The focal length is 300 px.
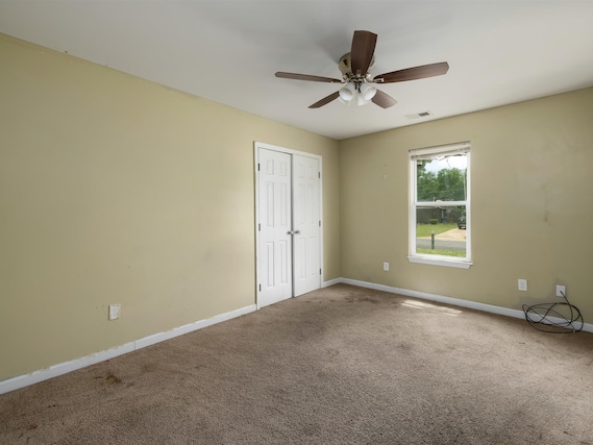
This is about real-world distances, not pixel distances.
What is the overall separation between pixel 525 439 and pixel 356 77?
8.24ft

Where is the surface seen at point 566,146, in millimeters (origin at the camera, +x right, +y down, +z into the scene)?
(2844, -801, 3083)

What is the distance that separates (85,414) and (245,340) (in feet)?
4.34

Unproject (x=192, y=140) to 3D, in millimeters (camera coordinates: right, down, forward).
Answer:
(-1107, -879, 3235)

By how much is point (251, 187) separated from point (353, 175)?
1930mm

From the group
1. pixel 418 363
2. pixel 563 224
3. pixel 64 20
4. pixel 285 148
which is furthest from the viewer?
pixel 285 148

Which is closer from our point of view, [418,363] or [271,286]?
[418,363]

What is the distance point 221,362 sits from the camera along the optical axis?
2530mm

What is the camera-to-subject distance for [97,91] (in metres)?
2.57

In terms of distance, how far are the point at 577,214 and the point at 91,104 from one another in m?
4.73

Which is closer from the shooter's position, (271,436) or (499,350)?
(271,436)

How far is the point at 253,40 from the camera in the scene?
2.18 meters

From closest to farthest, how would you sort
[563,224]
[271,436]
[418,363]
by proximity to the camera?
[271,436]
[418,363]
[563,224]

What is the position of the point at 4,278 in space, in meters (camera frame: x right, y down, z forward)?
(-2.04, 0.39, 2.16)

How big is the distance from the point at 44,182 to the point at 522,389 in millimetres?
3768

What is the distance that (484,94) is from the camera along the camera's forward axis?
3.12m

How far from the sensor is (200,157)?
3.31 meters

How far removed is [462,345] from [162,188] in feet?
10.6

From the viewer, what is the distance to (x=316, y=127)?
14.4 feet

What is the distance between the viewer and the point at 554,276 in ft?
10.5

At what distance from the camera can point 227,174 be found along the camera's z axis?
11.7 feet

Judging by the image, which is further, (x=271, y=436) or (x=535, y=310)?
(x=535, y=310)

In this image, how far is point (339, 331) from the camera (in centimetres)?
311
